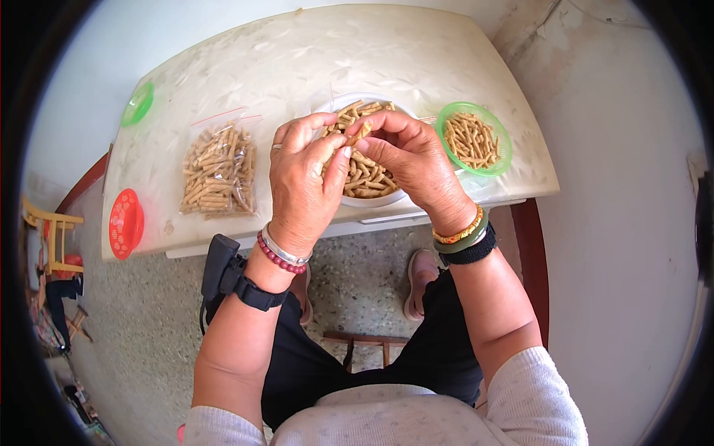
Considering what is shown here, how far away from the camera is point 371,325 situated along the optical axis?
76.7 centimetres

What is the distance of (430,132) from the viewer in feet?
0.637

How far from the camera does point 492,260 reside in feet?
0.733

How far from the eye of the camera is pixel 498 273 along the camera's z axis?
0.738 ft

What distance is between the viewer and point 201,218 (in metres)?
0.342

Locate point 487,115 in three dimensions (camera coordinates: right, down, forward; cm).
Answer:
(25.1, -23.6, 38.2)

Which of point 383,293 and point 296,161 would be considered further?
point 383,293

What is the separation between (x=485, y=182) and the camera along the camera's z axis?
403 mm

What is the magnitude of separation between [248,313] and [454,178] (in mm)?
254

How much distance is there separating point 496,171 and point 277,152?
14.59 inches

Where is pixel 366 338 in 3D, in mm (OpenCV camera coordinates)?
(2, 387, 744)

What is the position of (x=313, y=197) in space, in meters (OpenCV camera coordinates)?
(-0.044, -0.027, 0.191)

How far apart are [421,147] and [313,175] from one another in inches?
3.94

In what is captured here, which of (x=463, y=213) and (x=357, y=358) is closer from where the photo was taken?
(x=463, y=213)

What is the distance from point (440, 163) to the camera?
19.5 cm

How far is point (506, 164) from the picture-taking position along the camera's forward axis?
367mm

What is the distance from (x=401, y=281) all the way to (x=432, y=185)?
2.105 ft

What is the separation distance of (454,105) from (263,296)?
1.480 ft

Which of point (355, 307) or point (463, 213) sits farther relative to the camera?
point (355, 307)

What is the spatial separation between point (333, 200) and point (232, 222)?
25.5 centimetres

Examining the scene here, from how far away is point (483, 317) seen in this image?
0.789 feet

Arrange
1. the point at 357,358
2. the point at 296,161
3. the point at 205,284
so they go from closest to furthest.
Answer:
the point at 296,161 → the point at 205,284 → the point at 357,358

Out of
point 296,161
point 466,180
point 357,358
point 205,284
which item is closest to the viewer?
point 296,161
